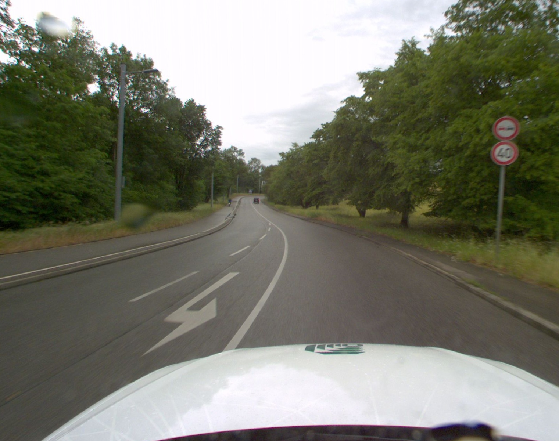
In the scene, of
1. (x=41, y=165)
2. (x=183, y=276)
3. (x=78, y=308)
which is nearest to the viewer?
(x=78, y=308)

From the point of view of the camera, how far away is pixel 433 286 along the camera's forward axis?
21.8 feet

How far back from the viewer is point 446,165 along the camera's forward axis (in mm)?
12307

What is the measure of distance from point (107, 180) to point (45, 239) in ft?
30.4

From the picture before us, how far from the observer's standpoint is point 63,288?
26.6ft

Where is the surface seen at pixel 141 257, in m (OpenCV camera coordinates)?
(-4.53, 1.22, 12.97)

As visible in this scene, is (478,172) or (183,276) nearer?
(183,276)

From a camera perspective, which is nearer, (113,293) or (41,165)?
(113,293)

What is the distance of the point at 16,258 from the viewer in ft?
37.3

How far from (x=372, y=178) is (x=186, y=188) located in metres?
28.3

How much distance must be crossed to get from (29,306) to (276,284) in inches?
164

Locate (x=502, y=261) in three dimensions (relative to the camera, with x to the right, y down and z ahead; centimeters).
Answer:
(513, 94, 756)

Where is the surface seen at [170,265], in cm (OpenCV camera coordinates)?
(-297, 124, 1071)

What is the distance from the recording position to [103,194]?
2134cm

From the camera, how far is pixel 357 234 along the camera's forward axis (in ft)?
62.1

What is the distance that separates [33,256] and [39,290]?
180 inches

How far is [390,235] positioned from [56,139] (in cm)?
1683

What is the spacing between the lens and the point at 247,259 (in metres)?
11.4

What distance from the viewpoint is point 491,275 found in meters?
6.94

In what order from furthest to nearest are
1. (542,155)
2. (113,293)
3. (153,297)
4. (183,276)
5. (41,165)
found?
(41,165) → (542,155) → (183,276) → (113,293) → (153,297)

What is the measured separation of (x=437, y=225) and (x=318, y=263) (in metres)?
21.0

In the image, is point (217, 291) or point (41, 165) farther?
point (41, 165)

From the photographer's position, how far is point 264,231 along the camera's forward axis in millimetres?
23303
